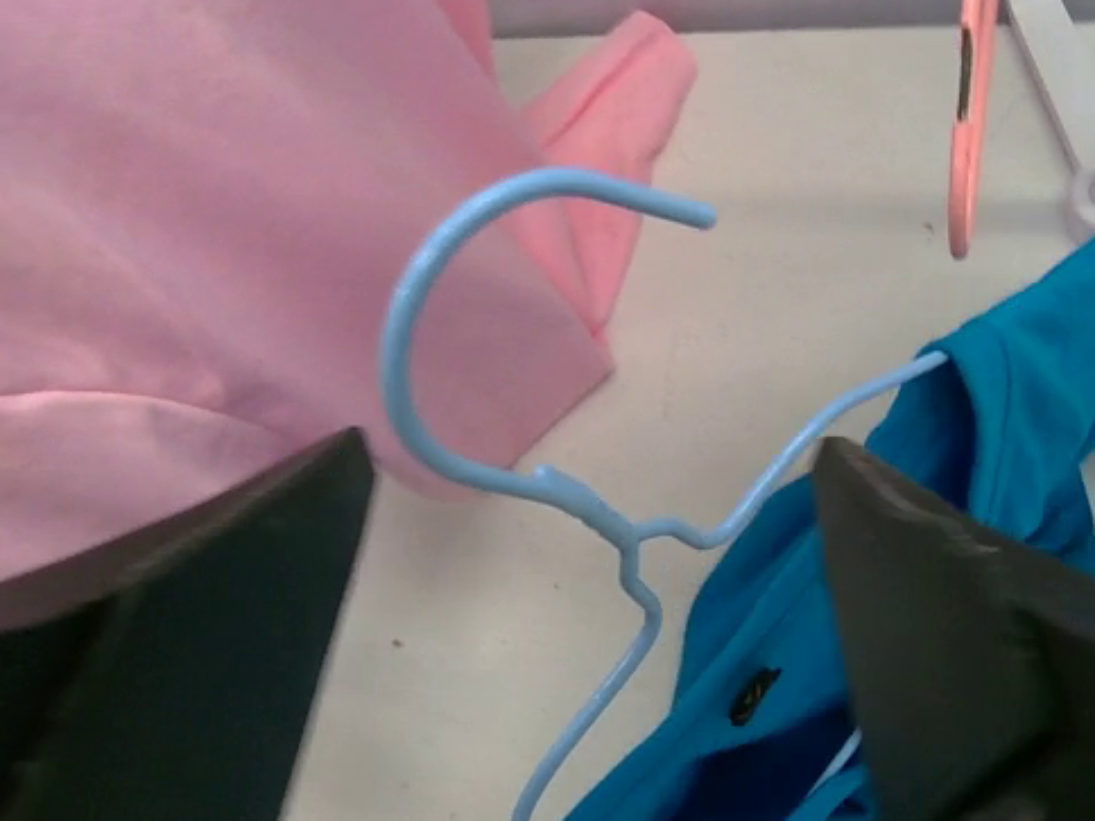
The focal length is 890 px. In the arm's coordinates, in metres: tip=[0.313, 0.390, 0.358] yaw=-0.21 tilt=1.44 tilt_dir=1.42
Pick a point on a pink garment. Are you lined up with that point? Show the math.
Pink garment: pixel (202, 96)
Going straight down, the gripper lands at: (867, 736)
Offset right in the image: about -0.162 m
Offset up in the image: about 0.172 m
Image right, in the arm's axes = (cos(yaw), sin(yaw)) = (cos(-0.21), sin(-0.21)) = (0.978, -0.208)
Image up, in the arm's axes = (-sin(yaw), cos(yaw)) = (0.208, 0.978)
Move = offset right * image right + offset up * image up = -0.162 * (0.978, -0.208) + 0.172 * (0.208, 0.978) = (-0.123, 0.202) m
Goal = tip + move = (0.313, 0.390) + (-0.123, 0.202) = (0.190, 0.592) m
Distance to move = sqrt((-0.123)^2 + 0.202^2) = 0.237 m
Lined up (within 0.02 m)? 0.237 >= 0.02, so no
